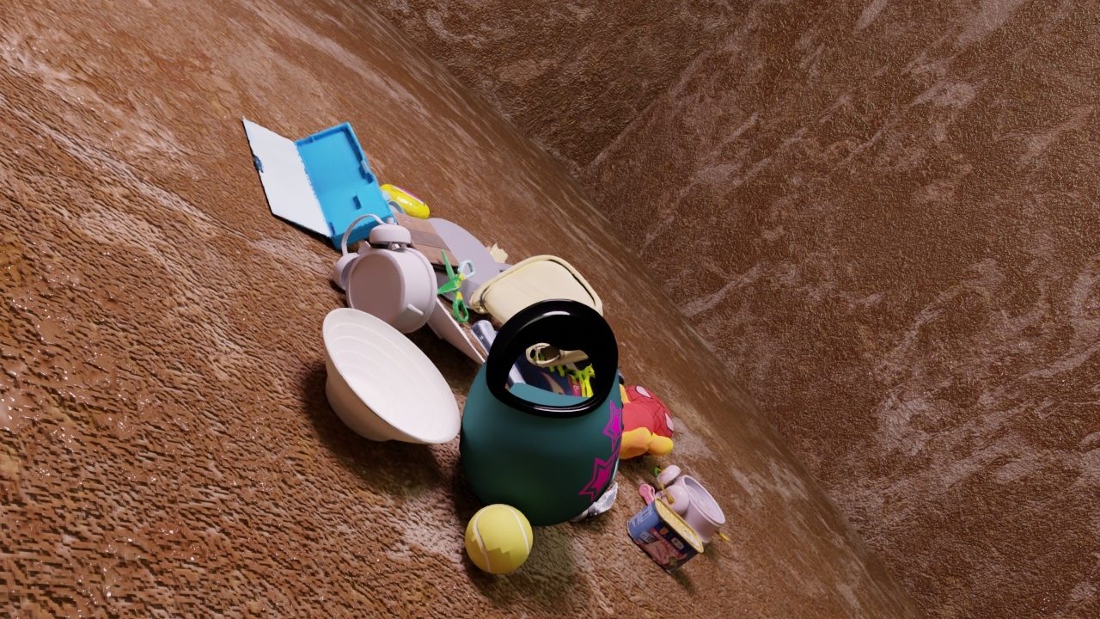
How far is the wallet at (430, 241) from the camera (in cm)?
117.9
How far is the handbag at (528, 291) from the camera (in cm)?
122.3
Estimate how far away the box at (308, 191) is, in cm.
110.6
